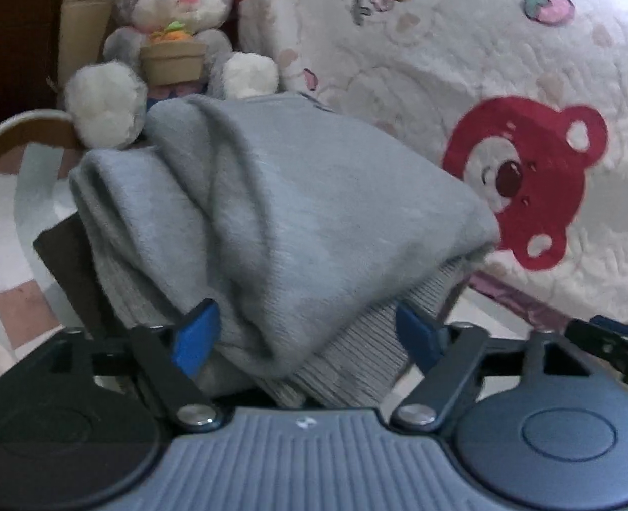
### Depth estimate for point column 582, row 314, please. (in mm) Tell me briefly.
Maybe 452 mm.

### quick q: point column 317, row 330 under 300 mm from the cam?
yes

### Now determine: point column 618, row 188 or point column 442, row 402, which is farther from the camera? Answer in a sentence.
I'd go with point column 618, row 188.

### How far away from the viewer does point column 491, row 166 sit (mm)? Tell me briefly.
Approximately 444 mm.

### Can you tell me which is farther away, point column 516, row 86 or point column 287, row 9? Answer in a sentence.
Point column 287, row 9 is the more distant one.

